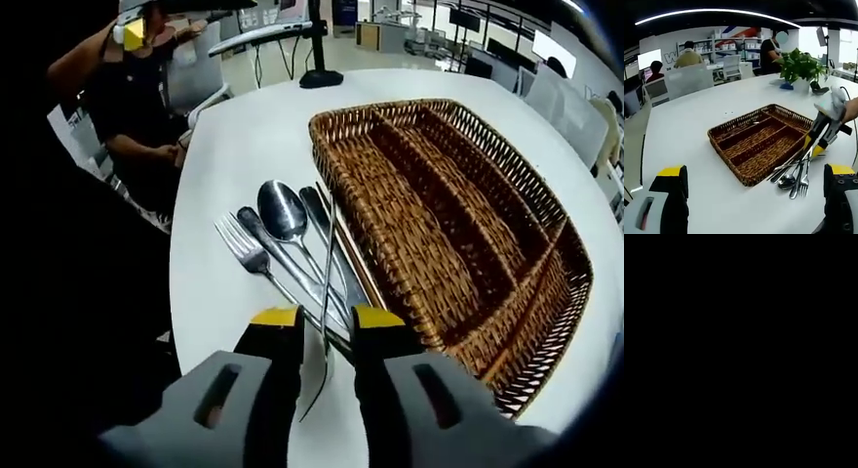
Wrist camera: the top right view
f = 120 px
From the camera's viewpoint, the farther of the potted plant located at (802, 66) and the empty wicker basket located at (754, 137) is the potted plant.
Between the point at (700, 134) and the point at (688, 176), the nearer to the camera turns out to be the point at (688, 176).
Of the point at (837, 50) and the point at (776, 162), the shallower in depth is the point at (776, 162).
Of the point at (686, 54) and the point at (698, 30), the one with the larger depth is the point at (698, 30).
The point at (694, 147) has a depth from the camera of 42.9 centimeters.
